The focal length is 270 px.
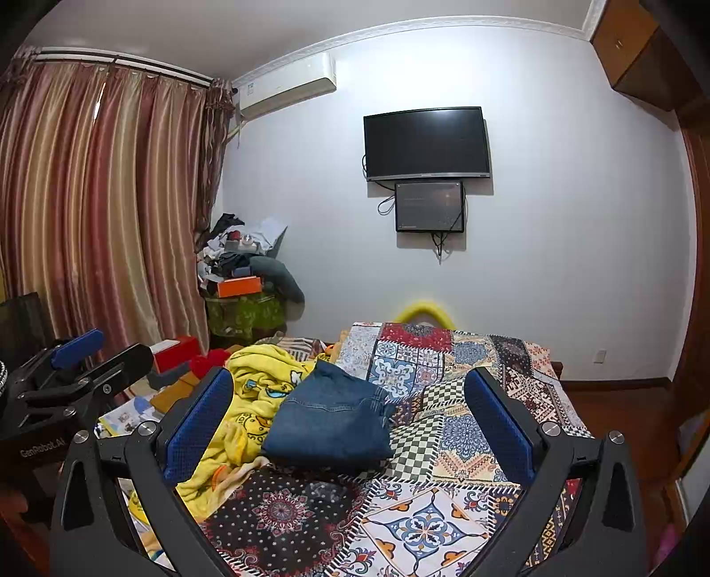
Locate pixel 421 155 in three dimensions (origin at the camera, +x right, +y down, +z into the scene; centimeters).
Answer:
(42.3, -77.8, 136.5)

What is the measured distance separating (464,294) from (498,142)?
0.936 metres

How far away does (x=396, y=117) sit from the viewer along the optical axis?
1.364 metres

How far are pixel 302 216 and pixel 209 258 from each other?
0.762m

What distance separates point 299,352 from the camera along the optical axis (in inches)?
47.28

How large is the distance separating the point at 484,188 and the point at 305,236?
1.207 meters

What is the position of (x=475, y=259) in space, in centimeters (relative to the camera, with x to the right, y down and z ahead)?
(73.7, -19.0, 143.4)

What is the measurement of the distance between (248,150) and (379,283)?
151.2cm

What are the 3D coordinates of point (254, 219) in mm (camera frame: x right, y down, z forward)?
(-719, -574, 2011)

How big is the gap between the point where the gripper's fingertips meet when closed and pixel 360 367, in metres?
0.669

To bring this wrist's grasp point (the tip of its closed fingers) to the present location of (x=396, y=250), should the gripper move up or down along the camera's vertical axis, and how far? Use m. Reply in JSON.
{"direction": "up", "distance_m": 0.296}

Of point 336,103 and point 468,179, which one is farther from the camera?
point 336,103

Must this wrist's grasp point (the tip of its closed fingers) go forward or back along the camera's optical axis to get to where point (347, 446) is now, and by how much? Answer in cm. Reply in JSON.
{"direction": "forward", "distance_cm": 27.0}

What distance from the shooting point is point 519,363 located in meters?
0.703

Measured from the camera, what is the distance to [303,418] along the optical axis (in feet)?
1.576

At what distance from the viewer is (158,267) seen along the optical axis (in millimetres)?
1512

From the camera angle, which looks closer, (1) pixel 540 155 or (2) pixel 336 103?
(1) pixel 540 155

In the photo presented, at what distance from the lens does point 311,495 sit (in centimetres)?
37.4

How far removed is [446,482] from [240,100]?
2.538 metres

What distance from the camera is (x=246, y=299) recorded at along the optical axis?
161.7cm

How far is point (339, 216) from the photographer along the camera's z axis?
5.663ft

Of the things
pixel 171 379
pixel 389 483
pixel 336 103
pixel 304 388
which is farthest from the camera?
pixel 336 103

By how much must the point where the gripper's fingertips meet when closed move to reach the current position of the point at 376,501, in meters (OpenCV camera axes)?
(0.046, 0.289, 0.206)

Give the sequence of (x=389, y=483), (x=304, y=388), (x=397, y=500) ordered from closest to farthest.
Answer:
(x=397, y=500) → (x=389, y=483) → (x=304, y=388)

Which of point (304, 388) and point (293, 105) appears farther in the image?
point (293, 105)

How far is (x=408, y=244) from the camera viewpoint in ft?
5.191

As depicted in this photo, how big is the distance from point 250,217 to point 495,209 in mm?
1758
